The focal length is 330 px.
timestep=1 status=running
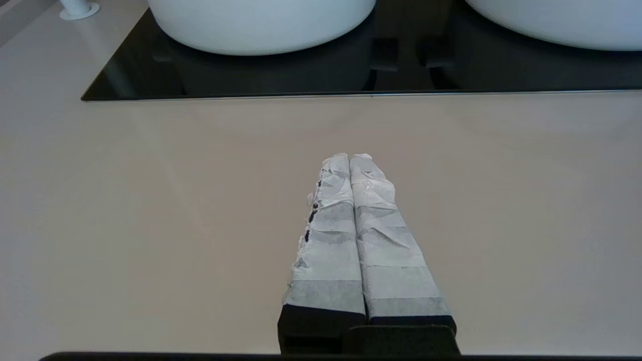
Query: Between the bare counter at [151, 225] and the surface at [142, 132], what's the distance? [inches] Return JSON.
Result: {"value_in": 4.7}
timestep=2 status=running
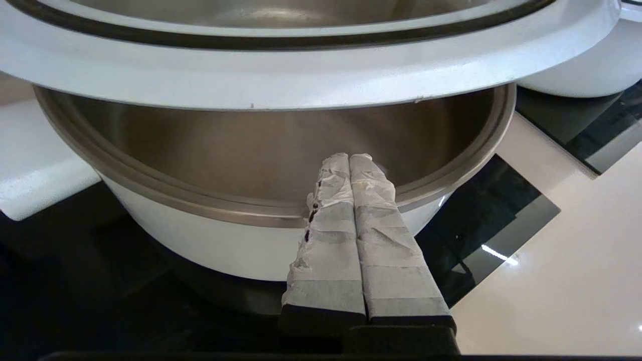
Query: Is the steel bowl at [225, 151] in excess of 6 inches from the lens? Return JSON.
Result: {"value": true}
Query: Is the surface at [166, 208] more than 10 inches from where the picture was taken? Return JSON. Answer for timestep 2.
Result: {"value": false}
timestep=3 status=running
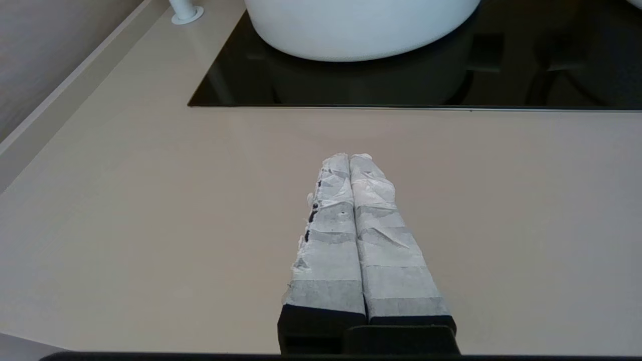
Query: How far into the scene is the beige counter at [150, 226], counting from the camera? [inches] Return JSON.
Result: {"value_in": 12.3}
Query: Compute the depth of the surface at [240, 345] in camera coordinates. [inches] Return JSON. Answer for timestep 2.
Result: {"value_in": 8.4}
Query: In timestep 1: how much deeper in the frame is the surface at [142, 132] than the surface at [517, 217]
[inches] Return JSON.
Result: {"value_in": 3.0}
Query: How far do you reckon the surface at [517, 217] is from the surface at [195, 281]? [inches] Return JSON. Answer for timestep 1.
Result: {"value_in": 9.8}
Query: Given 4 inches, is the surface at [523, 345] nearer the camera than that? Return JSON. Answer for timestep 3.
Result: {"value": false}
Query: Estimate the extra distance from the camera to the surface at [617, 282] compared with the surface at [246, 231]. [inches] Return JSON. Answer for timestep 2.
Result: {"value_in": 5.5}
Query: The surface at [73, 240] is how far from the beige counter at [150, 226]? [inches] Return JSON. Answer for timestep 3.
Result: {"value_in": 3.2}
